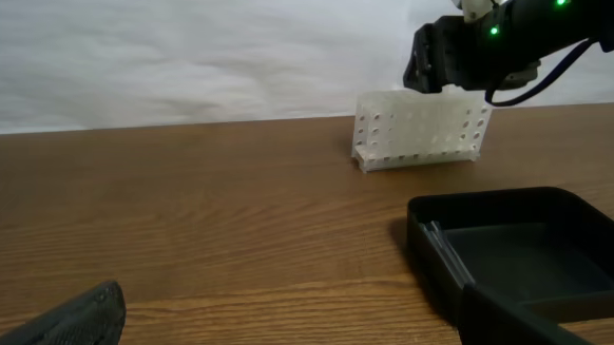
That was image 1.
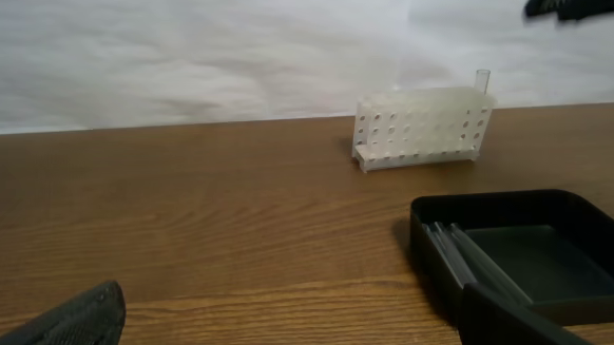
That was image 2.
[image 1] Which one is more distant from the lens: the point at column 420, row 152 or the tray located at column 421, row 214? The point at column 420, row 152
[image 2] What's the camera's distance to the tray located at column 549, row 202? Around 37.6 cm
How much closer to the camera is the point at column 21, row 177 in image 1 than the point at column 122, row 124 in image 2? 13.7 cm
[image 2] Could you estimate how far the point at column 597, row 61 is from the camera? Around 68.3 cm
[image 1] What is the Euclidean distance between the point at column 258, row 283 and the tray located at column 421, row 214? Around 18.2 cm
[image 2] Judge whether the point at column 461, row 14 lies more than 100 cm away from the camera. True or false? False
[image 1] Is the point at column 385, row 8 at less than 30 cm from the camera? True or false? False
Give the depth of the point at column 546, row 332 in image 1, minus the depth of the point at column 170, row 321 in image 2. -20.3 cm
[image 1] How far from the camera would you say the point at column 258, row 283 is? Around 31.0 cm
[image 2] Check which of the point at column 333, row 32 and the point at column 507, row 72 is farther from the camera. The point at column 507, row 72
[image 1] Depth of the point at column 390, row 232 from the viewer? Around 37.8 cm
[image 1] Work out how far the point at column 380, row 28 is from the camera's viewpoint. Around 57.8 cm
